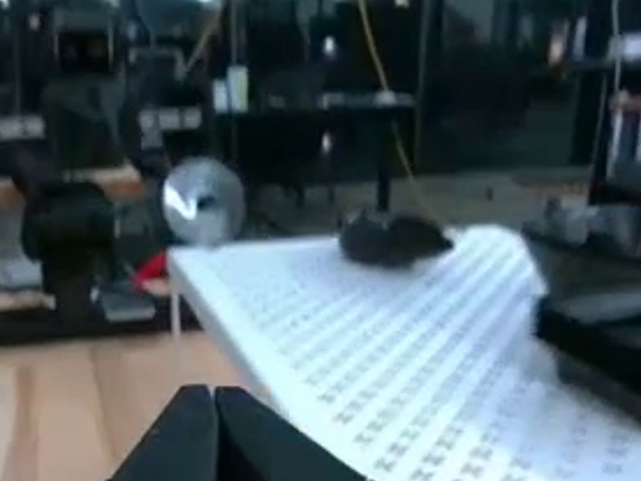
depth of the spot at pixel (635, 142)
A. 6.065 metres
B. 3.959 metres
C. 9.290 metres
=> B. 3.959 metres
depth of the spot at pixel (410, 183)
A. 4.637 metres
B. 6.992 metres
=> A. 4.637 metres
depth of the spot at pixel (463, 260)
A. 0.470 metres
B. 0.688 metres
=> A. 0.470 metres
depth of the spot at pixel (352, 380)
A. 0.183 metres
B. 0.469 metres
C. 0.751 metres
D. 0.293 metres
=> D. 0.293 metres
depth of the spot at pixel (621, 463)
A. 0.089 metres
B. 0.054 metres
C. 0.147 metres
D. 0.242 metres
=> D. 0.242 metres
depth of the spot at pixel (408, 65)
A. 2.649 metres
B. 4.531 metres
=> B. 4.531 metres
